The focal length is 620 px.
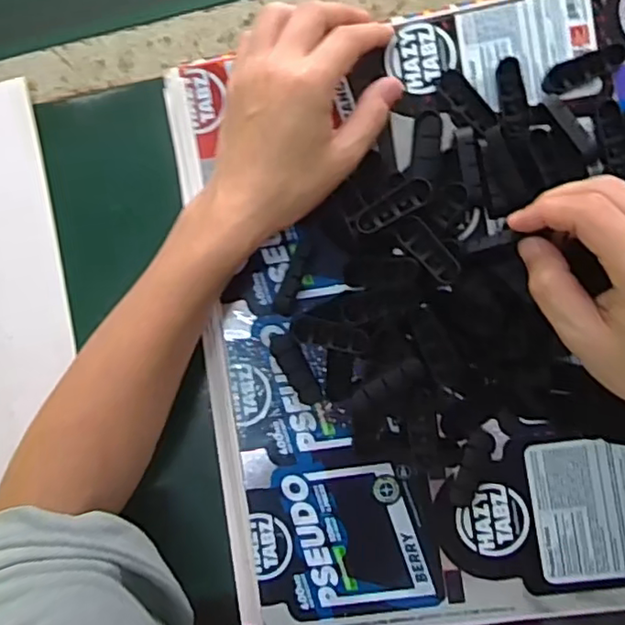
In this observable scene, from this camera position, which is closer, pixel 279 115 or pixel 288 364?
pixel 279 115

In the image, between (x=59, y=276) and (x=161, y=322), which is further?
(x=59, y=276)

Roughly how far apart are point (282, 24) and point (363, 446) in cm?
25.9

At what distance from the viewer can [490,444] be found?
37.6 cm

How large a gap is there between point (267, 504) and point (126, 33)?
1.079ft

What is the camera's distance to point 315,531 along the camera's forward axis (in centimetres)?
39.4

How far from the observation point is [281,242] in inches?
15.82

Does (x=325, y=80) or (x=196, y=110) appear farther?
(x=196, y=110)

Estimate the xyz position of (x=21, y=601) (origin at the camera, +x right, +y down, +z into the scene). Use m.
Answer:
(-0.152, 0.151, 0.324)

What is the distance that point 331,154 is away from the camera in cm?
35.7

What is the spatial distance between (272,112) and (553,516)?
0.957 feet

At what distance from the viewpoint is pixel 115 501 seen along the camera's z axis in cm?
39.2

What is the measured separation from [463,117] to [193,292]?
0.636ft

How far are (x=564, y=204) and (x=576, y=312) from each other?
0.054 meters

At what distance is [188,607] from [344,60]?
362 millimetres

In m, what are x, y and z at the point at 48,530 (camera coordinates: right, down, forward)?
(-0.149, 0.122, 0.348)

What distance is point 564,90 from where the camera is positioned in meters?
0.372

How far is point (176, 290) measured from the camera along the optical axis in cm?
35.0

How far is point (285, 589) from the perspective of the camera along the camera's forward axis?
39.5 centimetres

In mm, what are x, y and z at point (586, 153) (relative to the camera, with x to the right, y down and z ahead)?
(160, -93, 362)

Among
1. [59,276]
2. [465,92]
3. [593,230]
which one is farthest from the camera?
[59,276]

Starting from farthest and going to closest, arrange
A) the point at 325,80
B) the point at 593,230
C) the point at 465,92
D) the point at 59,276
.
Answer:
the point at 59,276, the point at 465,92, the point at 325,80, the point at 593,230

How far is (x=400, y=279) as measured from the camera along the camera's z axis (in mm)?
369
